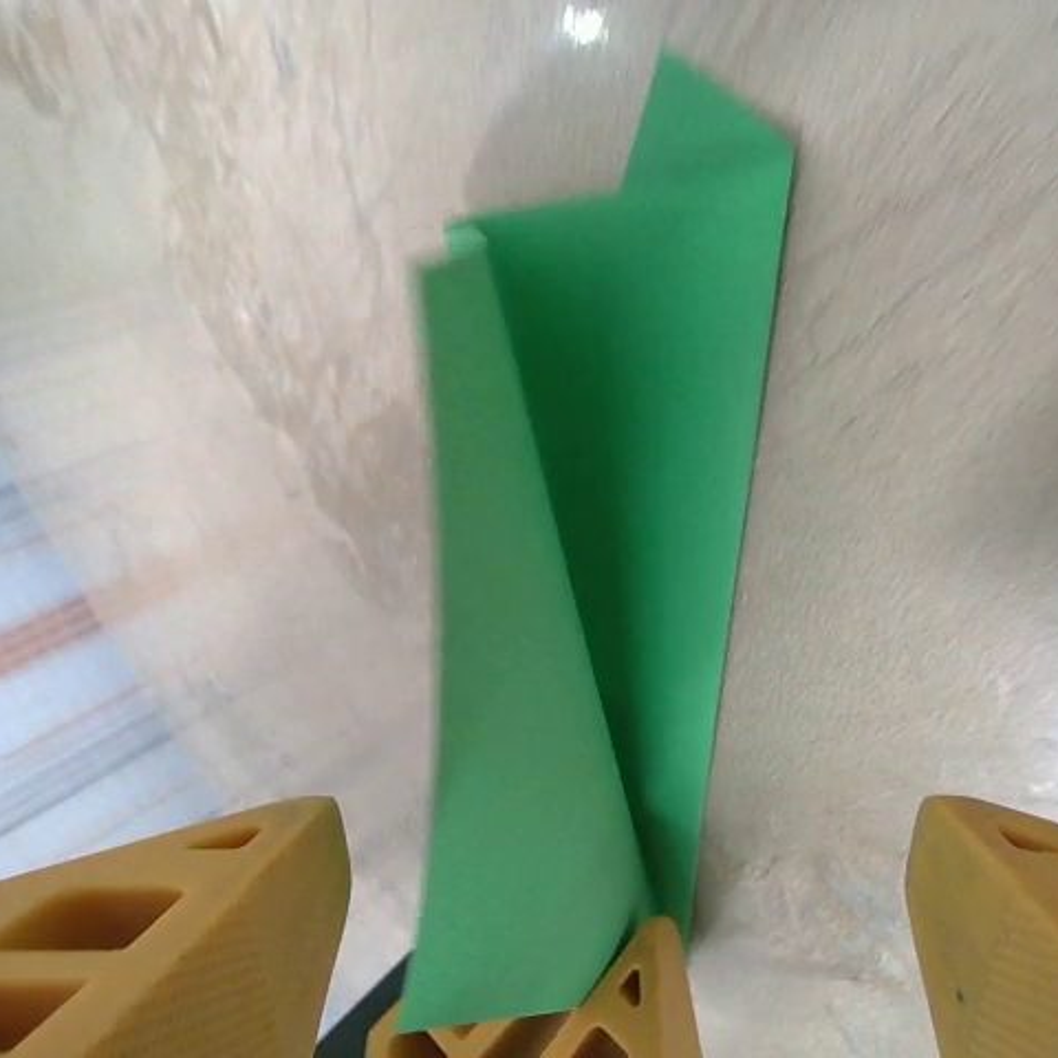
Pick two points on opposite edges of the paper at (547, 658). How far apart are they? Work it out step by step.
Real span ≈ 13.2 cm
Edge pixels: (500, 1018), (610, 194)
Span in pixels = √((610 - 500)² + (1018 - 194)²) = 831 px
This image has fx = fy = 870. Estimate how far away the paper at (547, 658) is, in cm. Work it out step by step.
Distance = focal length × real span / span in pixels = 870 × 13.2 / 831 = 13.8 cm
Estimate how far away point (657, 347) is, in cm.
13.4
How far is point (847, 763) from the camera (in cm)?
15.1
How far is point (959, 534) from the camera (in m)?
0.12
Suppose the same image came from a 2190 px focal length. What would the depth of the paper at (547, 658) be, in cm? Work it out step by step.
Distance = focal length × real span / span in pixels = 2190 × 13.2 / 831 = 34.8 cm
